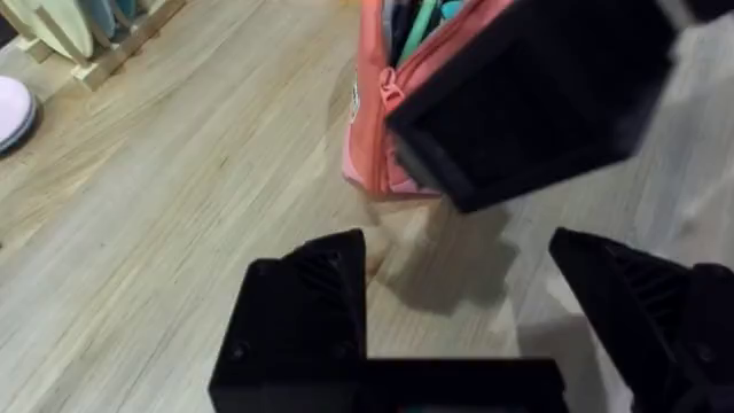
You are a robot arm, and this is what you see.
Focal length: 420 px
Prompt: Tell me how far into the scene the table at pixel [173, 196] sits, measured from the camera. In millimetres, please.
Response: Roughly 310 mm.

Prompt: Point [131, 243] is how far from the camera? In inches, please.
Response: Close to 11.6 in.

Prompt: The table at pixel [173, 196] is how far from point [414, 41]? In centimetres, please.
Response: It comes to 21.4 cm.

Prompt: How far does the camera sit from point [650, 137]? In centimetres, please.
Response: That's 32.1 cm.

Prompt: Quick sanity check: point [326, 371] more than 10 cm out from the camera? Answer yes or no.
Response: yes

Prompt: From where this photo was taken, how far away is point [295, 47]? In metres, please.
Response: I'd estimate 0.374 m.

